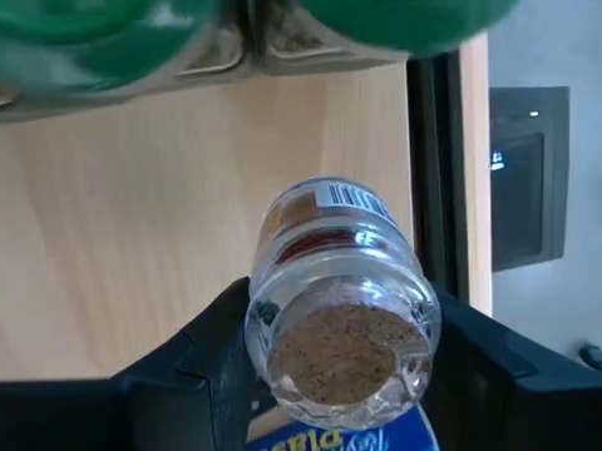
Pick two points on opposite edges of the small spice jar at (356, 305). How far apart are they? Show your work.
Real size ≈ 3.8 cm
Endpoints: (250, 293), (440, 315)
Size in pixels = √((440 - 250)² + (315 - 293)²) = 191 px
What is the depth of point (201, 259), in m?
0.18
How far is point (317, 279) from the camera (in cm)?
7.7
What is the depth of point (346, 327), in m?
0.07
